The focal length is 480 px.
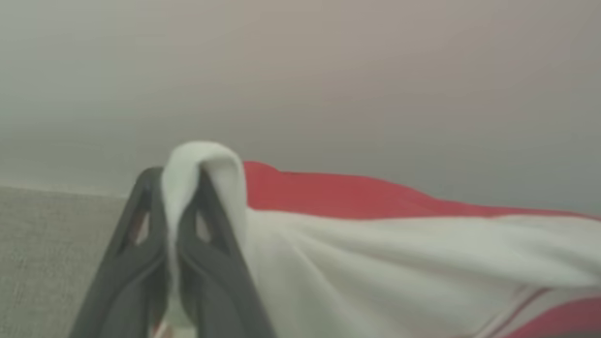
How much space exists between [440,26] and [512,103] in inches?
4.12

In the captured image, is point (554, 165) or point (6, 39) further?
point (554, 165)

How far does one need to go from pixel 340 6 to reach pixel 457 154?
0.192m

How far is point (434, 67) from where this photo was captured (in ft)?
1.360

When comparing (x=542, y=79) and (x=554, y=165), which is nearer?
(x=542, y=79)

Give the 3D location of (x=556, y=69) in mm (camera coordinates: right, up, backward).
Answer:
(203, 82, -428)

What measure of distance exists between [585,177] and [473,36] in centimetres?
20.9

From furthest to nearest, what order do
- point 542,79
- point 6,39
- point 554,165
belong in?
point 554,165 > point 542,79 > point 6,39

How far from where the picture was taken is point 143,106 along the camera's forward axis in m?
0.411

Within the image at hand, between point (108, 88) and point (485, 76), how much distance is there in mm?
319

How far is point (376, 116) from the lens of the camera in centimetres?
44.3

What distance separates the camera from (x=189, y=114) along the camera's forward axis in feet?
1.387

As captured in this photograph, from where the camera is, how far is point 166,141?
0.439 m

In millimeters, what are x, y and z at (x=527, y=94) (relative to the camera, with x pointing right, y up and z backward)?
(187, 64, -443)

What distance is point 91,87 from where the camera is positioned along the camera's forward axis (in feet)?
1.291

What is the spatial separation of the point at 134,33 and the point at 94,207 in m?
0.171

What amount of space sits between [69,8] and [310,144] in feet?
0.801

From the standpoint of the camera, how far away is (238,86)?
40.8 cm

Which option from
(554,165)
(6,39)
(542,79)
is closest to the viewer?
(6,39)

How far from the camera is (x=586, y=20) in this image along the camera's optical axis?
401mm

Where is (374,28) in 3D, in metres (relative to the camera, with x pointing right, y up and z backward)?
(0.056, 0.110, -0.386)

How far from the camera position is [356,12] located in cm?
37.5

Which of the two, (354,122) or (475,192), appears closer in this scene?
(354,122)
